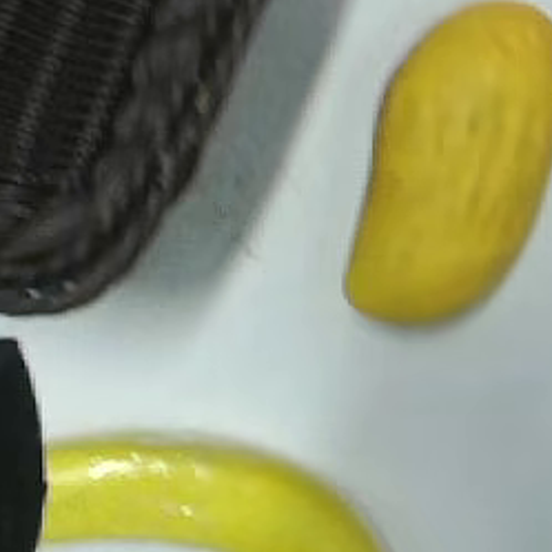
Input: How long does the orange-yellow mango-like fruit near (460, 160) measure from end to end? Reply in plain English.
Output: around 11 cm
Input: What would you say the width of the orange-yellow mango-like fruit near (460, 160) is? Reply in plain English.
Output: About 6 cm, judging by the image.
Input: Work out how far the curved banana near (249, 524) is from the orange-yellow mango-like fruit near (460, 160). Reply in plain English.
Output: Approximately 13 cm.
